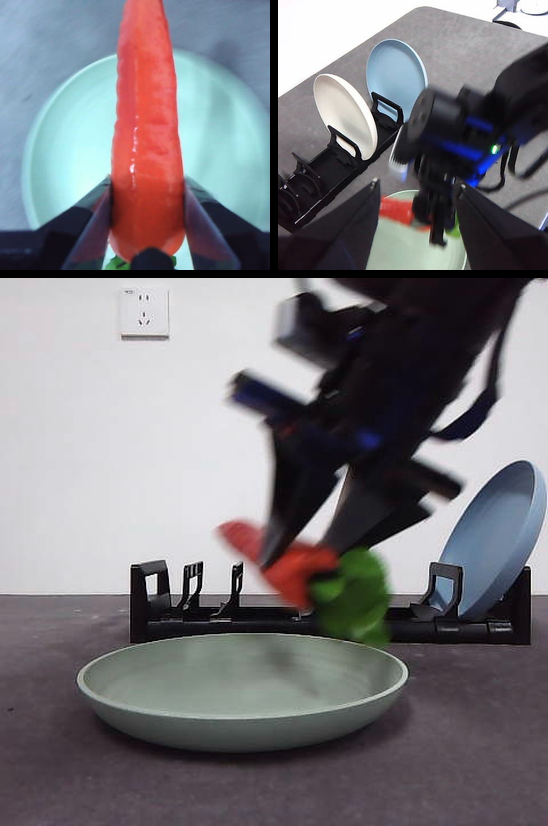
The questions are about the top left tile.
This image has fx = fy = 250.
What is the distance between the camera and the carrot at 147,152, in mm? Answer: 111 mm
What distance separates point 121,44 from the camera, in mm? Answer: 129 mm
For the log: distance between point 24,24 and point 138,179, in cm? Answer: 27.3 cm
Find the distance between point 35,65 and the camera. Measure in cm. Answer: 28.1 cm
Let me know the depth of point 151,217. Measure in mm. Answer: 106 mm
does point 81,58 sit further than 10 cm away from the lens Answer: yes
